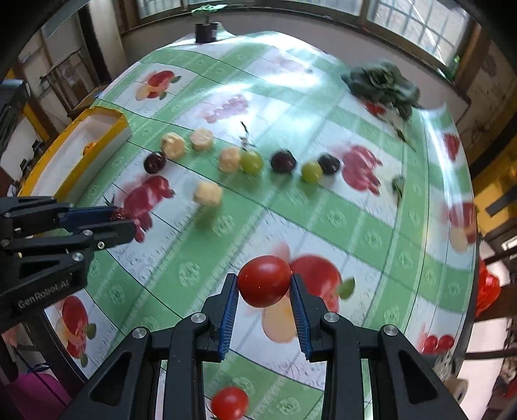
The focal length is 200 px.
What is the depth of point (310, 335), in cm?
7.0
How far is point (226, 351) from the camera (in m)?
0.071
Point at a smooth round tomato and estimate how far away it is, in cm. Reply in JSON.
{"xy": [264, 277], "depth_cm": 10.7}
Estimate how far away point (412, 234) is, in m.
0.200
